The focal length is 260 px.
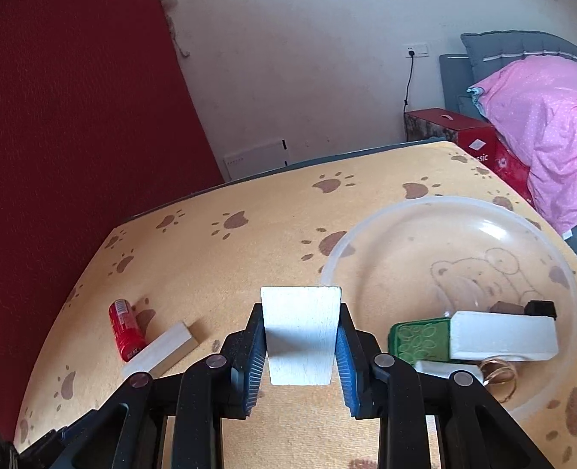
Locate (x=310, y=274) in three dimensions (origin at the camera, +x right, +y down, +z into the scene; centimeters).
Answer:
(2.2, 3.9, 25.9)

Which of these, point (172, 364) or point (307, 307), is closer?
point (307, 307)

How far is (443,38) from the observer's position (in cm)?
110.1

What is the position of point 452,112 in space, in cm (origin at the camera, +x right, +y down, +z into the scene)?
(93.6, -71.9, 120.2)

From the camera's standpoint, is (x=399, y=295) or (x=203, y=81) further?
(x=203, y=81)

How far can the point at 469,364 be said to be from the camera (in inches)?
4.86

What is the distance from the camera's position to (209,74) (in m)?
1.316

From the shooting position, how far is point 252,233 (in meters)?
0.344

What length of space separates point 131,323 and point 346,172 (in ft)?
1.205

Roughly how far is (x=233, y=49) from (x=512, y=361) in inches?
66.11

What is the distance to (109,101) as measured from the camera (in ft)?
2.055

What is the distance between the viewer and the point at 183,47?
1.201 metres

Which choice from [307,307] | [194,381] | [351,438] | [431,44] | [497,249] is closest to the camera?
[194,381]

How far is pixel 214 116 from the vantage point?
147.1cm

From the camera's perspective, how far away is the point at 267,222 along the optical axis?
1.164 ft

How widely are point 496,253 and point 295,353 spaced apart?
22.7cm

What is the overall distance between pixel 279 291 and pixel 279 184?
34.8 cm

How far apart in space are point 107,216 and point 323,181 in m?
0.555

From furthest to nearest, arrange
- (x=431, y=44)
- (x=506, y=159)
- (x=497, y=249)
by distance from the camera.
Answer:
(x=431, y=44) → (x=506, y=159) → (x=497, y=249)

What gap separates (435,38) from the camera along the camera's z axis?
3.651 feet

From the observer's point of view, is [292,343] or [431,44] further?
[431,44]

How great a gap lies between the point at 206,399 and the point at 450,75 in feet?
6.009

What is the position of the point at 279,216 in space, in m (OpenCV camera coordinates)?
(-0.012, -0.024, 0.356)
